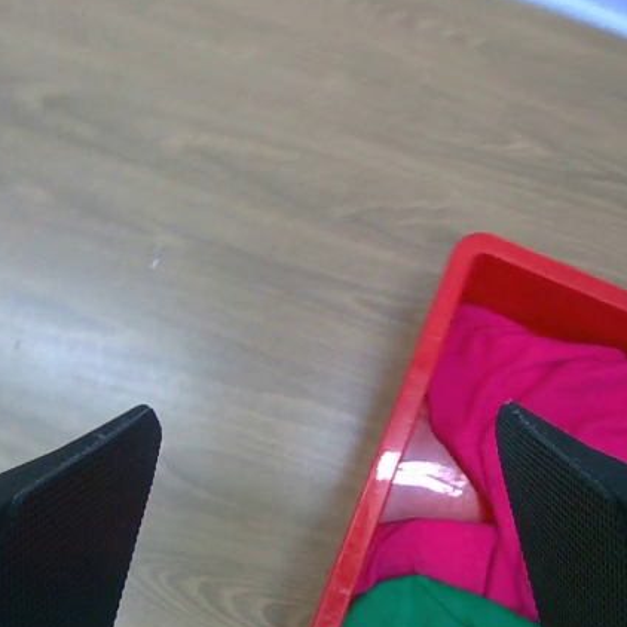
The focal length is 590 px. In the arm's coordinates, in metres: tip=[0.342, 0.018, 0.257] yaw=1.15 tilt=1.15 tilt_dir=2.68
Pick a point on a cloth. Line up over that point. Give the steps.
Cloth: pixel (410, 620)
Going straight down, the gripper lands at: (303, 472)
Gap right in the image ~ 0.063 m
Gap up in the image ~ -0.088 m
Image right, in the arm's axes = (cos(yaw), sin(yaw)) = (cos(1.15), sin(1.15)) = (0.408, 0.913)
Image up, in the arm's axes = (-sin(yaw), cos(yaw)) = (-0.913, 0.408)
Move = gap right * image right + gap up * image up = 0.063 * (0.408, 0.913) + (-0.088) * (-0.913, 0.408) = (0.106, 0.022) m
New position = tip + move = (0.342, 0.018) + (0.106, 0.022) = (0.448, 0.040) m
Length of the move = sqrt(0.106**2 + 0.022**2) = 0.108 m
Lined up already (within 0.02 m)? 0.108 >= 0.02, so no
